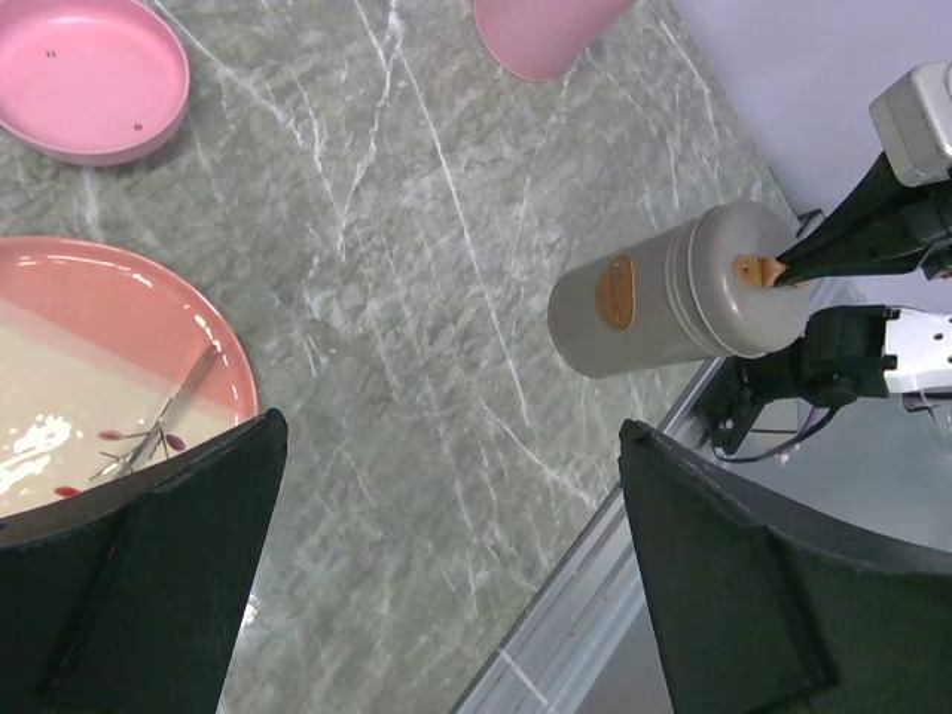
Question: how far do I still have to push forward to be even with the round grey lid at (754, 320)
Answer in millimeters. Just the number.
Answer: 181

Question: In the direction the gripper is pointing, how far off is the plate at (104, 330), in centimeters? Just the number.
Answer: 14.6

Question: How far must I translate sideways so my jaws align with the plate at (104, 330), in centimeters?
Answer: 21.4 to the left

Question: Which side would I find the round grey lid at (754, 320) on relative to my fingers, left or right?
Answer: right

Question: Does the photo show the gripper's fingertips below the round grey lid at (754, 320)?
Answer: yes

